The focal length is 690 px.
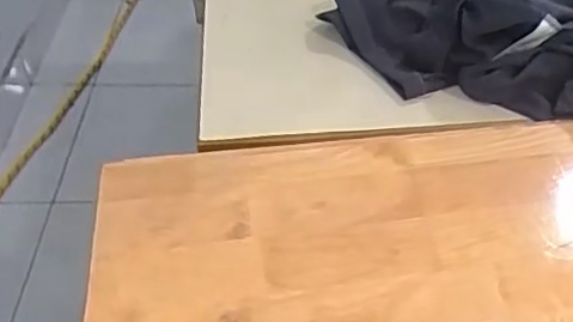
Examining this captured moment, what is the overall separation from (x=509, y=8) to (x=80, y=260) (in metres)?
1.066

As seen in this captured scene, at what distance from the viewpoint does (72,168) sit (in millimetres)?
1618

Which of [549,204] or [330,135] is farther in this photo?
[330,135]

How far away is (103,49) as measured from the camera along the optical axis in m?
1.890

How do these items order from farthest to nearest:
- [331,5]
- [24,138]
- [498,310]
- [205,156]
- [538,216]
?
[24,138]
[331,5]
[205,156]
[538,216]
[498,310]

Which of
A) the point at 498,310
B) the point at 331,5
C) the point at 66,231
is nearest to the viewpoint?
the point at 498,310

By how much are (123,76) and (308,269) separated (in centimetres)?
133.8

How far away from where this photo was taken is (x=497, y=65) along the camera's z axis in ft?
2.209

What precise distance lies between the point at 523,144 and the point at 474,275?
16.7 cm

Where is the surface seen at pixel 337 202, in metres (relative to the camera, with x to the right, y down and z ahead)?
(0.045, 0.036, 0.593)

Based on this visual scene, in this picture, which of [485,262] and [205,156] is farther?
[205,156]

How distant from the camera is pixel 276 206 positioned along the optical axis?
59.1 cm

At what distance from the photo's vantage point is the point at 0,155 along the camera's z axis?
160.4 centimetres

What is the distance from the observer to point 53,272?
56.68 inches

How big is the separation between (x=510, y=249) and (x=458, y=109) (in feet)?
0.562

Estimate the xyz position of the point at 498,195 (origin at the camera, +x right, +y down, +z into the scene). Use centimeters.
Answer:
(18.6, 3.1, 58.7)

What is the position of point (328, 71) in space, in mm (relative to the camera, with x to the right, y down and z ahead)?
(46, -95, 734)

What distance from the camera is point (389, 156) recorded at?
2.056 feet

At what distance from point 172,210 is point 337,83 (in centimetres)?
23.0

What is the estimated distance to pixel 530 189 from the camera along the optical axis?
59.1 centimetres

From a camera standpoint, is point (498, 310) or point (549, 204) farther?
point (549, 204)

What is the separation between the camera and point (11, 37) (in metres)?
1.739

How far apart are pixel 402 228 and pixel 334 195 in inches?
2.61
